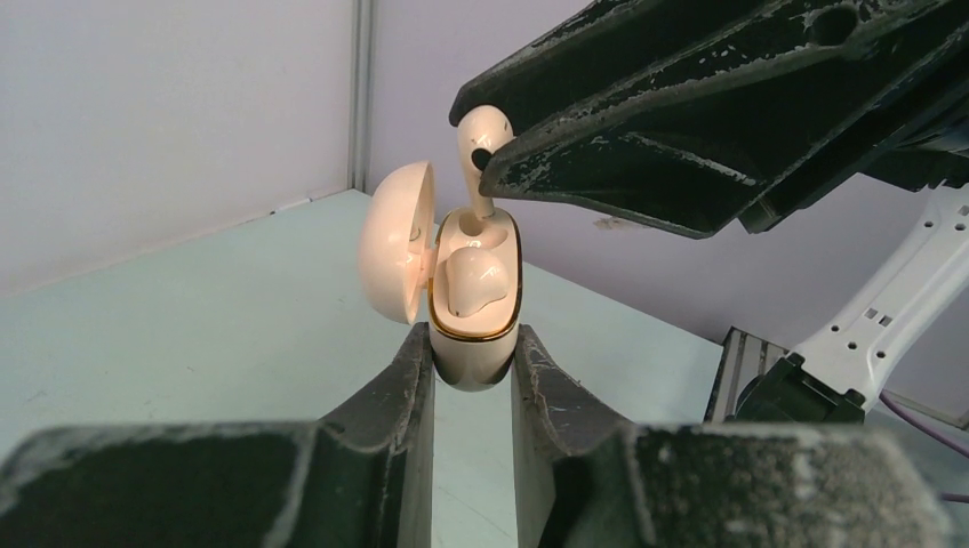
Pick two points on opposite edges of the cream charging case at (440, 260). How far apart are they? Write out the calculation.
Real size ≈ 4.9 cm
Opposite edges: (375, 193), (516, 338)
Size in the image = √((516 - 375)² + (338 - 193)²) = 202 px
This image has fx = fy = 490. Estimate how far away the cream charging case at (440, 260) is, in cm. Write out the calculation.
Distance from the camera = focal length × real size / size in the image = 490 × 4.9 / 202 = 11.9 cm
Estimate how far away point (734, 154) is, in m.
0.128
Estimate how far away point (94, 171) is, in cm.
57.7
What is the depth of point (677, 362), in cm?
64.5
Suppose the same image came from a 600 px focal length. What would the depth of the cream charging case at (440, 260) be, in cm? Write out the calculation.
Distance from the camera = focal length × real size / size in the image = 600 × 4.9 / 202 = 14.6 cm
